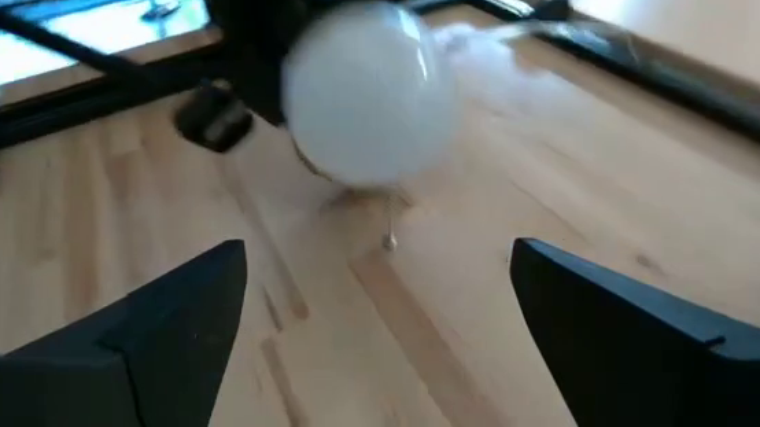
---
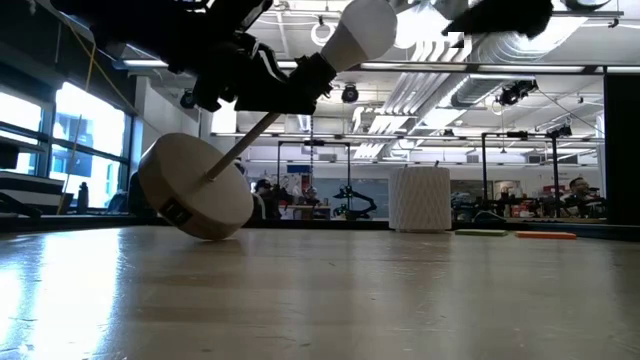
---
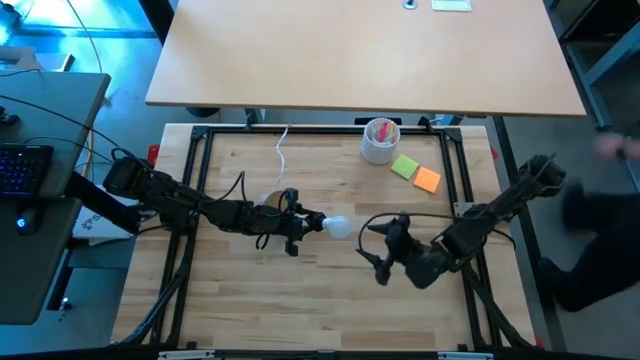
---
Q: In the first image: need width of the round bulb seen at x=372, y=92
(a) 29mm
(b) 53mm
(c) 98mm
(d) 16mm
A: b
